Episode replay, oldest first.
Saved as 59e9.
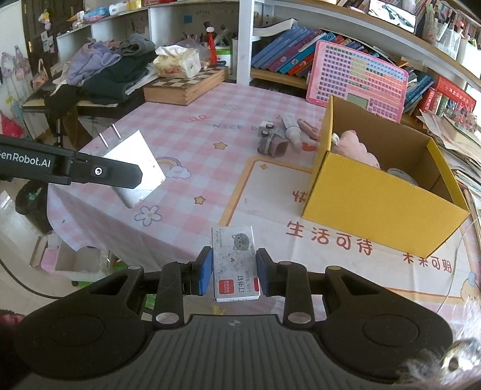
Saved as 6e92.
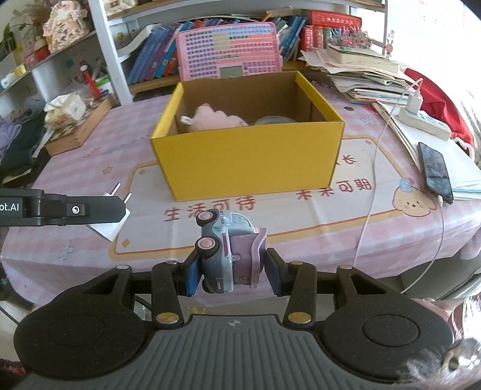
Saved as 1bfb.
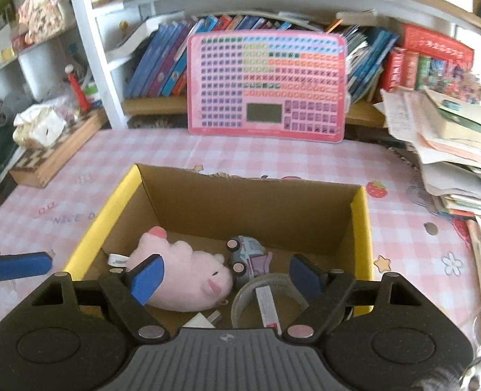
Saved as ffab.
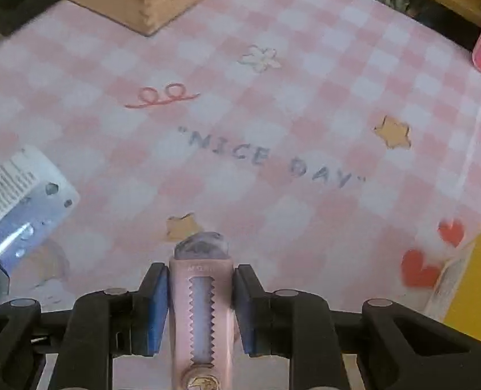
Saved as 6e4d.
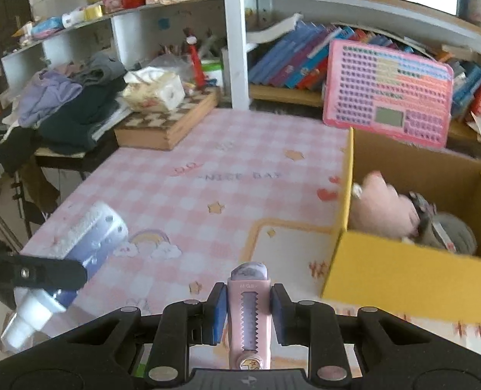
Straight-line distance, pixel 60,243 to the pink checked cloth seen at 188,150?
44.4cm
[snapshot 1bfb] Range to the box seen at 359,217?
20.0cm
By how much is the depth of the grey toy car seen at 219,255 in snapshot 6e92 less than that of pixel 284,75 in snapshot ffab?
26.9cm
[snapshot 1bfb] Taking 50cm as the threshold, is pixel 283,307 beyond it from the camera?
no
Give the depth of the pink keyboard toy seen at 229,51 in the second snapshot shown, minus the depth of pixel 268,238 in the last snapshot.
19.8cm
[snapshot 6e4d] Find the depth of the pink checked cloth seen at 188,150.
58.1cm
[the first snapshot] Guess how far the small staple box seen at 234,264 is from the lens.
13.2cm
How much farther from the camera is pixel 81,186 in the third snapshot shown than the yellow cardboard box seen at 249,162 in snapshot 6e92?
14.3cm
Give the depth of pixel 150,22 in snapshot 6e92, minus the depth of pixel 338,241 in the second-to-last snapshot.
34.7cm
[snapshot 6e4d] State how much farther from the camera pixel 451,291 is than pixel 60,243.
7.7cm
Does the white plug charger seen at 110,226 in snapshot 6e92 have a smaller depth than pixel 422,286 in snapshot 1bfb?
yes
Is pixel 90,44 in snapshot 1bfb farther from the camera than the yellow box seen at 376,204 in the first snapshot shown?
yes
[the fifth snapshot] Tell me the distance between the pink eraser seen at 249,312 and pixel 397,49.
71.7cm
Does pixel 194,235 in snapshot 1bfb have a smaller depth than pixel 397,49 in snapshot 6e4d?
yes
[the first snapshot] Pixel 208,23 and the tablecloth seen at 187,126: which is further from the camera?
pixel 208,23
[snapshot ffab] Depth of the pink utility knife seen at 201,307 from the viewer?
12.0cm
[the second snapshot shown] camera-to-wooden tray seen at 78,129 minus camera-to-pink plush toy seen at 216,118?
13.6cm
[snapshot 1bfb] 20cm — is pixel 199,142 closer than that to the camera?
no
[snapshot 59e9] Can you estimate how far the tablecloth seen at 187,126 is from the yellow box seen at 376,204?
40.2cm
